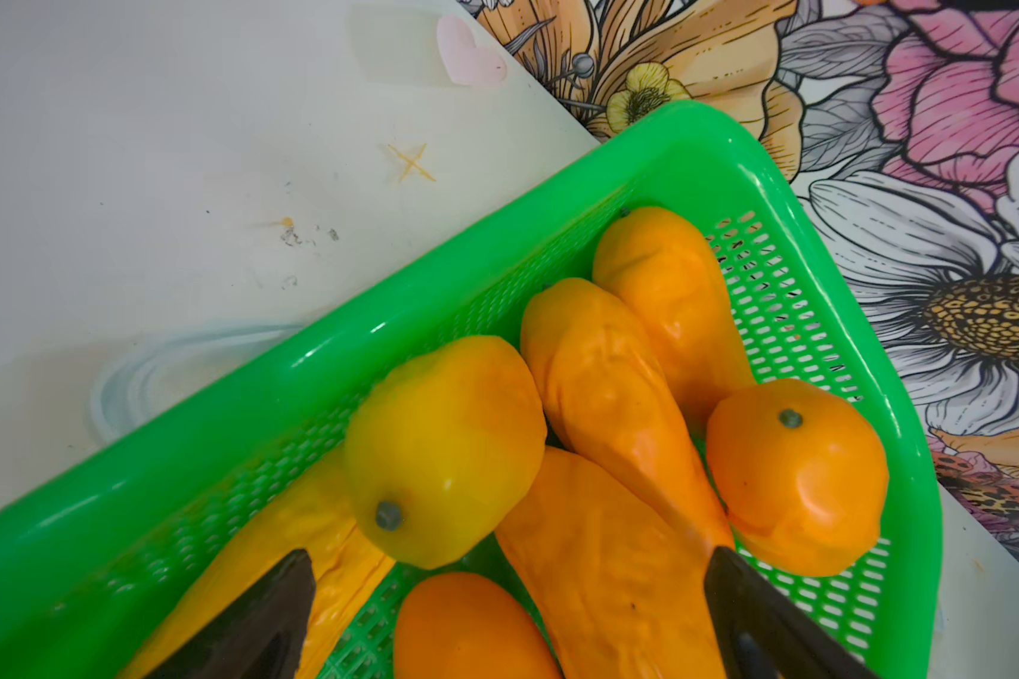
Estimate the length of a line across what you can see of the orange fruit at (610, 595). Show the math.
Actual size ≈ 6.2 cm
Edge pixels: (545, 628), (699, 552)
Apparent size = √((699 − 545)² + (628 − 552)²) = 172 px
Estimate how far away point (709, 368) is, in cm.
21.3
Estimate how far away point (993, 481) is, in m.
0.425
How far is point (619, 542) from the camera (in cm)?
13.8
